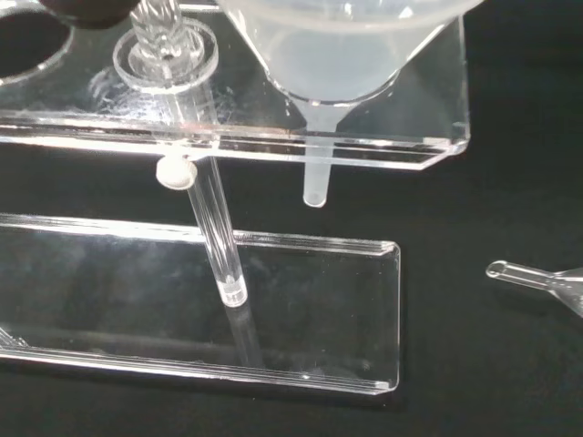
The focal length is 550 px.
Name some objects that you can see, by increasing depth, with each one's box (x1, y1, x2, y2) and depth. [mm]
1. clear acrylic rack: [0, 0, 480, 395]; 180 mm
2. clear glass tube: [132, 0, 247, 307]; 184 mm
3. translucent plastic funnel: [486, 261, 583, 318]; 327 mm

